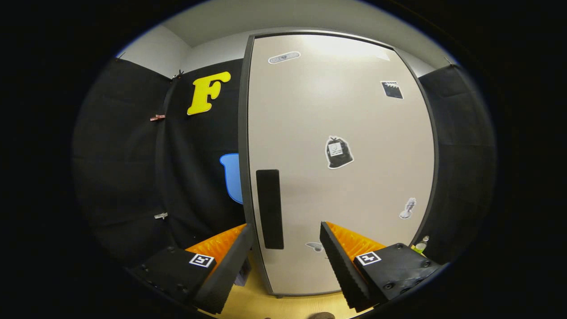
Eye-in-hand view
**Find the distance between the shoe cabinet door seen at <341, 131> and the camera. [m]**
0.218 metres

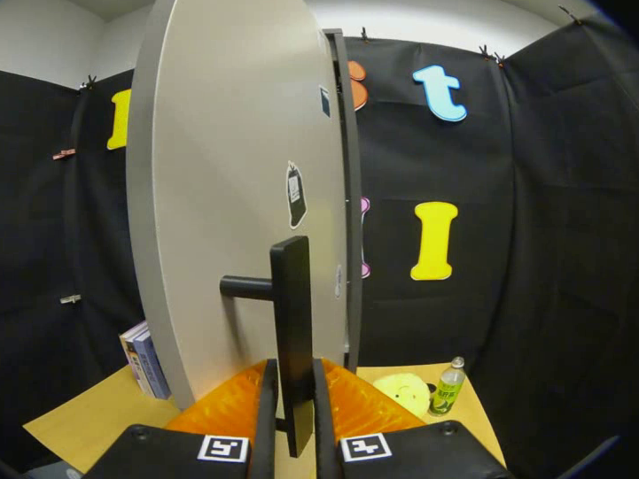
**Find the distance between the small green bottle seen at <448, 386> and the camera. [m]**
0.528 metres

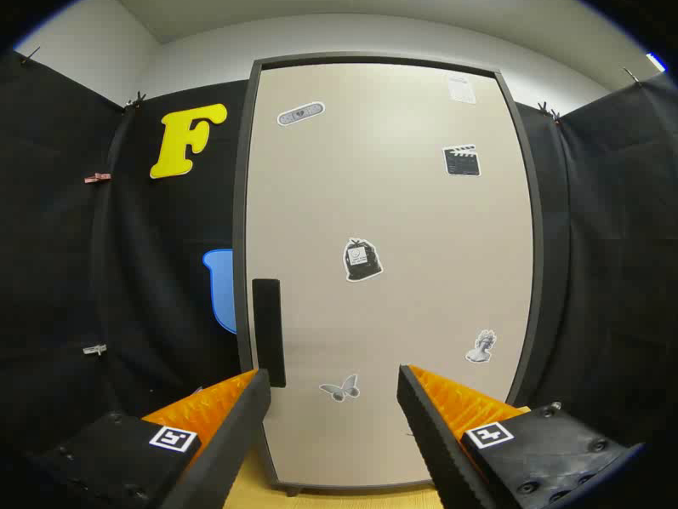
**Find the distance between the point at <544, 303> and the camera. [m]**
0.805 metres

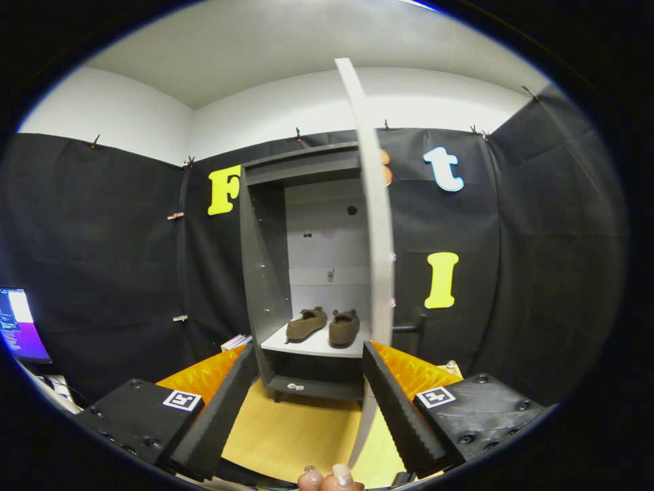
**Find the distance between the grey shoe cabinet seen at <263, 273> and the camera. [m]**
0.671 metres

